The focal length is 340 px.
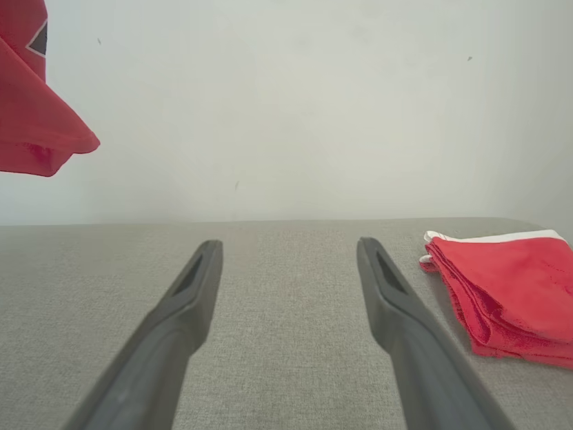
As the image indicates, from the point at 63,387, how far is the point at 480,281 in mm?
328

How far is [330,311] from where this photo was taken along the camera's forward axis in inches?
11.65

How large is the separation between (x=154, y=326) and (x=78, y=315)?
29.0cm

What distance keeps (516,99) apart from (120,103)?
2.101 ft

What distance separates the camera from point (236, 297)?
1.043ft

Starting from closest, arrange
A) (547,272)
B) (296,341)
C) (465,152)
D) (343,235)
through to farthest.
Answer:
(296,341), (547,272), (343,235), (465,152)

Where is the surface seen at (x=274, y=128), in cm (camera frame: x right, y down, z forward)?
(-2.0, -14.5, 57.2)

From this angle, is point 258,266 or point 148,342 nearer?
point 148,342

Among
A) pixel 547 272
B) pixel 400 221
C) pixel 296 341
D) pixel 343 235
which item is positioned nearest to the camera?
pixel 296 341

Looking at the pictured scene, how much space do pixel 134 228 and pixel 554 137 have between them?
67.6 cm

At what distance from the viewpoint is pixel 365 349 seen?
25.6 centimetres

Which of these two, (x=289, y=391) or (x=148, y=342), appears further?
(x=289, y=391)

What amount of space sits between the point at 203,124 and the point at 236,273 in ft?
1.05

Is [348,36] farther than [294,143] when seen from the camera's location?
No

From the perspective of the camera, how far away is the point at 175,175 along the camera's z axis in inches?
24.43

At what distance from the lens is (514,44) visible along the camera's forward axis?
493 millimetres

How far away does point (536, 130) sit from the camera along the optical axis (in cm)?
53.5

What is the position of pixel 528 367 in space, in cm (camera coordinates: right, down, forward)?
(18.2, 11.4, 23.2)

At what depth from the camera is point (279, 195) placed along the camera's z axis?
0.62 meters

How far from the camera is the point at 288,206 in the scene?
0.63m

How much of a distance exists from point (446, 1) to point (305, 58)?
0.701 feet

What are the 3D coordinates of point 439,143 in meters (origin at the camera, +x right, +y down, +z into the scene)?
(0.256, -0.120, 0.557)

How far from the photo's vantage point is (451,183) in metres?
0.58
